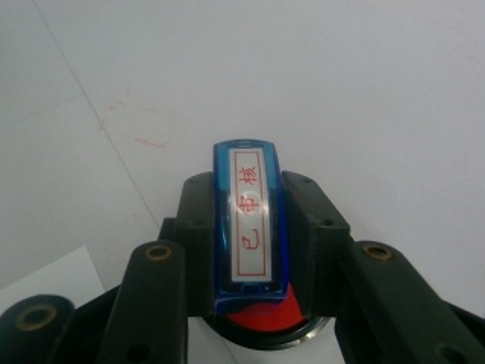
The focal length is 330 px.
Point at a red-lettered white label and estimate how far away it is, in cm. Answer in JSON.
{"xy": [247, 181], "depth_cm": 9.2}
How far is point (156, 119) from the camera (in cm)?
19.8
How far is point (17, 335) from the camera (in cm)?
5.4
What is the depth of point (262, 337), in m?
0.130
